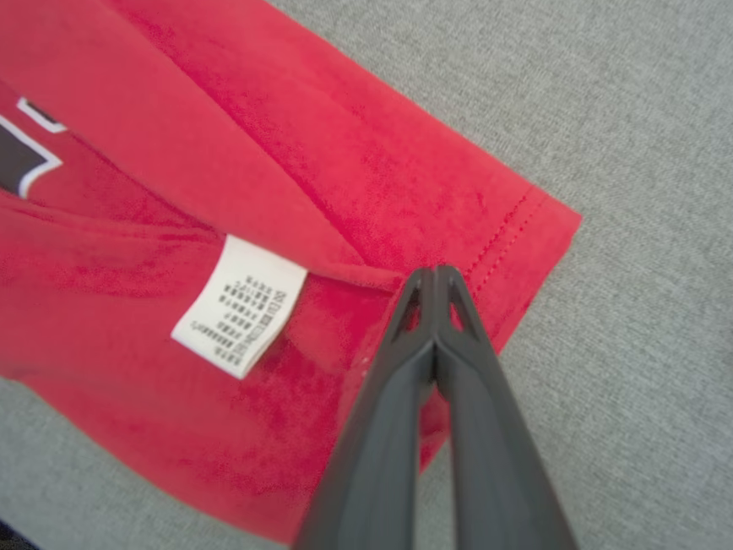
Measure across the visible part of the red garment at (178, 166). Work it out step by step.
Real size ≈ 13.6 cm
Edges: (34, 390), (279, 12)
Apparent size = √((279 - 34)² + (390 - 12)²) = 450 px
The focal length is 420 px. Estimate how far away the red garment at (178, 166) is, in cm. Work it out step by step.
Distance = focal length × real size / apparent size = 420 × 13.6 / 450 = 12.7 cm
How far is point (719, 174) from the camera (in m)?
0.143
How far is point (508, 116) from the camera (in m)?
0.140
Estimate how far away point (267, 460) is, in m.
0.115
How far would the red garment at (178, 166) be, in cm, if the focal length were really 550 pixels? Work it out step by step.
Distance = focal length × real size / apparent size = 550 × 13.6 / 450 = 16.6 cm
